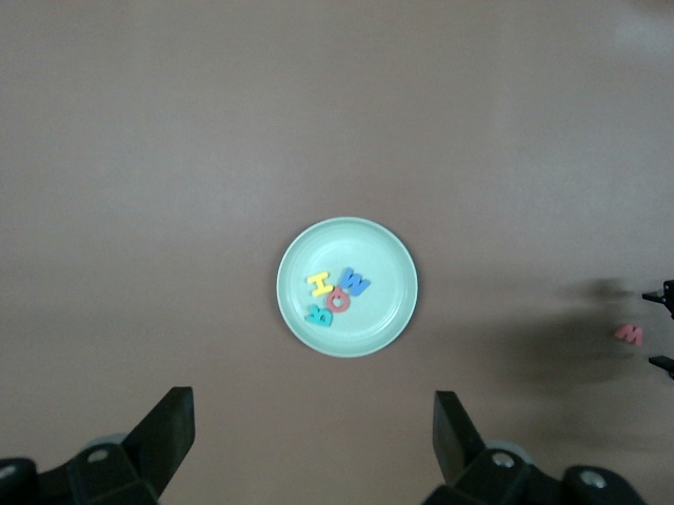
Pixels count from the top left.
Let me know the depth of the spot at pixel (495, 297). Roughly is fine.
60 cm
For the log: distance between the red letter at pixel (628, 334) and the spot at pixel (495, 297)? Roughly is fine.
20 cm
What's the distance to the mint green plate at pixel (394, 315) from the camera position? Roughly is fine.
59 cm
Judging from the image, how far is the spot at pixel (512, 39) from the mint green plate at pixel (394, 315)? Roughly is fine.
42 cm
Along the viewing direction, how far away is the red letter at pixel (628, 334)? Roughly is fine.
59 cm
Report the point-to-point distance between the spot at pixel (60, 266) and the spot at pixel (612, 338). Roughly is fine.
83 cm
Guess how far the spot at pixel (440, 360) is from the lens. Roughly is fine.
61 cm
